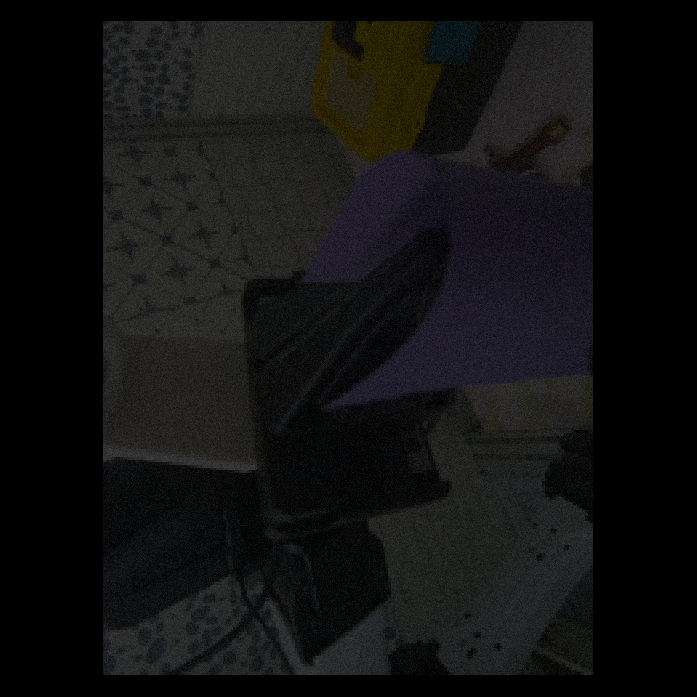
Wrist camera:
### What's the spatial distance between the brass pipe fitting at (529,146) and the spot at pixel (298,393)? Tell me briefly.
About 49.2 centimeters apart.

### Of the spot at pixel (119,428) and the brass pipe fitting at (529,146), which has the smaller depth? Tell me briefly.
The spot at pixel (119,428) is nearer the lens.

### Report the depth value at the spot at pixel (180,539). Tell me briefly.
It's roughly 19.9 centimeters from the lens.

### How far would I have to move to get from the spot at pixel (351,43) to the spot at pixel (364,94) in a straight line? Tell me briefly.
Roughly 6.2 centimeters.

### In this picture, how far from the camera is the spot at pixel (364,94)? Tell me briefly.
Somewhere near 44.5 centimeters.

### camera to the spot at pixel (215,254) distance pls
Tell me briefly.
About 70.5 centimeters from the camera.

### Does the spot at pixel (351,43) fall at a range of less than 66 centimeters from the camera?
Yes

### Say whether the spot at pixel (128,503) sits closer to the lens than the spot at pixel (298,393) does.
No

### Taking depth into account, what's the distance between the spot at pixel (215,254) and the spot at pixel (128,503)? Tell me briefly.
They're about 57.8 centimeters apart.

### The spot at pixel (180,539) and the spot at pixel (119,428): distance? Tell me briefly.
The distance is about 8.8 centimeters.

